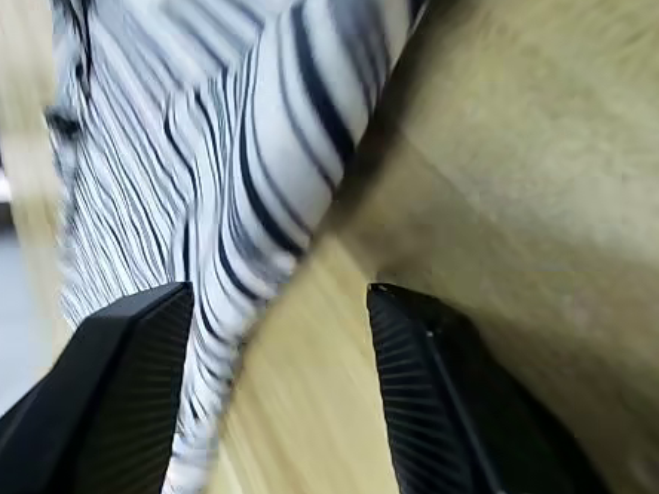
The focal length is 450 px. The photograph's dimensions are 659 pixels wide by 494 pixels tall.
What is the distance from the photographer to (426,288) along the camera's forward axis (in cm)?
8.8

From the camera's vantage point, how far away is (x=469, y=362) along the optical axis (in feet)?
0.22

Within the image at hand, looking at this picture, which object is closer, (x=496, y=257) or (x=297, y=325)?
(x=496, y=257)

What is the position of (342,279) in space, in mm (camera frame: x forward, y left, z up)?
(106, -3, -8)

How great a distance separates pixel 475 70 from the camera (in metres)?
0.08

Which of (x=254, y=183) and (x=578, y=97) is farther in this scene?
(x=254, y=183)

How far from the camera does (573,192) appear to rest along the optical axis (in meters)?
0.07

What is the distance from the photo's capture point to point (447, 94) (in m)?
0.08

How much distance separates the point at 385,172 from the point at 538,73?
0.03m

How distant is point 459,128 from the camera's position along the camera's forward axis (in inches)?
3.20

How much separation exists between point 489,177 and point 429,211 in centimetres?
1.3

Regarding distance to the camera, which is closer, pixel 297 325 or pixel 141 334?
pixel 141 334

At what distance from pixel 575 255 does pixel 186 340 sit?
7.2 centimetres

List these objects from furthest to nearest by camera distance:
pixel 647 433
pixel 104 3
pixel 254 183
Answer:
1. pixel 104 3
2. pixel 254 183
3. pixel 647 433

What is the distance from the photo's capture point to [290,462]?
130 millimetres

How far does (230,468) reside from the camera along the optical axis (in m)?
0.16

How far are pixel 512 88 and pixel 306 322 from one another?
0.07m

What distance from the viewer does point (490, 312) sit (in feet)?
0.26

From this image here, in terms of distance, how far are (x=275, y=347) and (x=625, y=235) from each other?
0.306ft

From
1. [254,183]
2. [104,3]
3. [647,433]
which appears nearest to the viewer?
[647,433]

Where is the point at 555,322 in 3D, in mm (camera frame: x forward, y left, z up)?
(71, -34, -12)

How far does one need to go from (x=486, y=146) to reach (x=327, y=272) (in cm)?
4.8

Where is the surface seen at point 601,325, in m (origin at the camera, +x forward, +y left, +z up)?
(0.066, -0.038, -0.011)
